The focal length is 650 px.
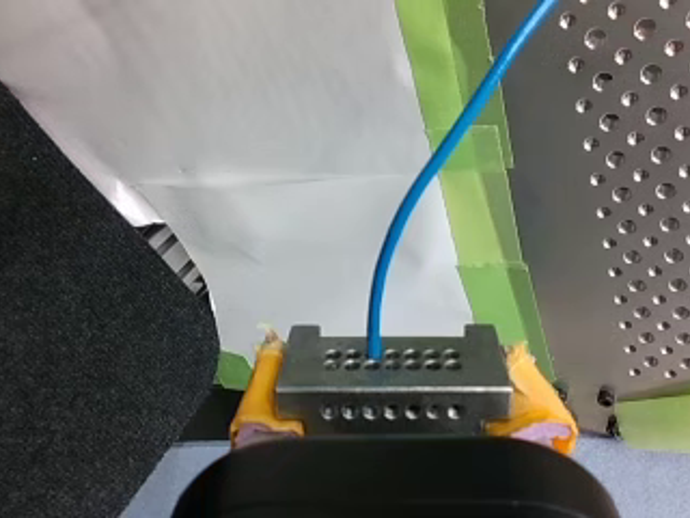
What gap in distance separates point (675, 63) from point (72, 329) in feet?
1.452

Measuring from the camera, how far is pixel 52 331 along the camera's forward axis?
499 millimetres

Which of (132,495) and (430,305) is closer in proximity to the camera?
(430,305)

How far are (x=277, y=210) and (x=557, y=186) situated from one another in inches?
7.80

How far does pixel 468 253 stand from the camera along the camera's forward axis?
385 millimetres

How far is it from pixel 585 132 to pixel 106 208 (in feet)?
1.278

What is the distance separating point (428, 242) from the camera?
1.293 feet

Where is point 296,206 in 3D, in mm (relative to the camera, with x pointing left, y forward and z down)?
(32, 438, -35)

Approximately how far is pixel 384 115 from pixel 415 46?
46 millimetres

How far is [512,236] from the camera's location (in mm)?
364

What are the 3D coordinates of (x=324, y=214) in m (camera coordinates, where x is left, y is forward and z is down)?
(0.013, 0.427, -0.029)

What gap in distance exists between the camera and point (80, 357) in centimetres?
50.7

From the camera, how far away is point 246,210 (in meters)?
0.471

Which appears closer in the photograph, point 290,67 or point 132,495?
point 290,67

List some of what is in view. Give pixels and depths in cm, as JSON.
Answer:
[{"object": "green tape", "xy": [466, 195], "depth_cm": 35.9}]

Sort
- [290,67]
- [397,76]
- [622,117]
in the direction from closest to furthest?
[622,117] < [397,76] < [290,67]

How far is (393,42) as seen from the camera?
1.049 ft

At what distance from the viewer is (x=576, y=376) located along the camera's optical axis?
1.362ft
